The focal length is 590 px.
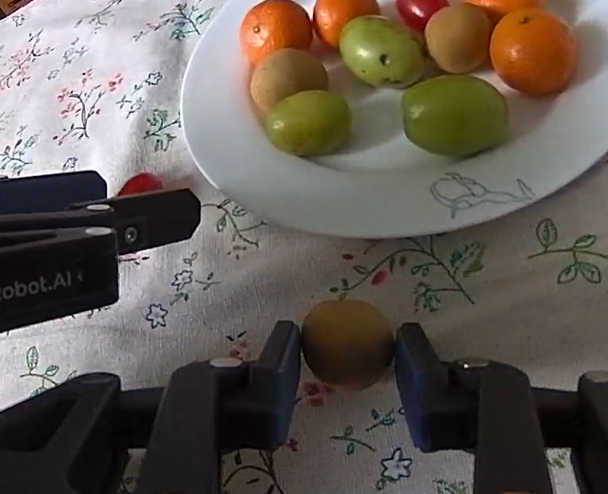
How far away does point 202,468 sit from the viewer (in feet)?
0.225

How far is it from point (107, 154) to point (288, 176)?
4.49 inches

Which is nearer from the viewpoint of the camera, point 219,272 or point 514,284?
point 514,284

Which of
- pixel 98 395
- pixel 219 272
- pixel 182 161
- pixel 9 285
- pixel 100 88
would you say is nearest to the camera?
pixel 98 395

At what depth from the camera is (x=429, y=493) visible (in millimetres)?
154

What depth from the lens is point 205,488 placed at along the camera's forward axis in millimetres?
65

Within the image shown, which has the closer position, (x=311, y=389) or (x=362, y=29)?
(x=311, y=389)

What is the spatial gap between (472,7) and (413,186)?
0.253ft

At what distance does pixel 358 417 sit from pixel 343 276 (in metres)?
0.050

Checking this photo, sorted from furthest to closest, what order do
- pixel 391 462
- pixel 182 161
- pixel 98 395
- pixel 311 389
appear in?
pixel 182 161
pixel 311 389
pixel 391 462
pixel 98 395

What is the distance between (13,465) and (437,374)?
7.1 centimetres

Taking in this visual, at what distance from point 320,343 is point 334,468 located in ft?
0.172

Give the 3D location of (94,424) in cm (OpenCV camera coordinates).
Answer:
(-3.0, 2.5, 7.8)

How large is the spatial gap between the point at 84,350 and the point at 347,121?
13.6 centimetres

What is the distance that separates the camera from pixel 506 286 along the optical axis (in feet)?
0.588

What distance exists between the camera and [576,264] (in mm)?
174

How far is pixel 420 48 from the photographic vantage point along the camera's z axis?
8.55 inches

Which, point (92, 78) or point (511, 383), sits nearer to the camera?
point (511, 383)

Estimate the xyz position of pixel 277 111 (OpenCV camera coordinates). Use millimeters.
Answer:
(-10, -51, 221)

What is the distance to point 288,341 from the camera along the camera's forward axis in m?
0.125

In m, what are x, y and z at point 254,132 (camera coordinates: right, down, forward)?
(-0.020, -0.046, 0.237)

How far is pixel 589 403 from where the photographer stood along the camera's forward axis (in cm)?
8.0

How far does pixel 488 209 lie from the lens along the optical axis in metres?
0.178
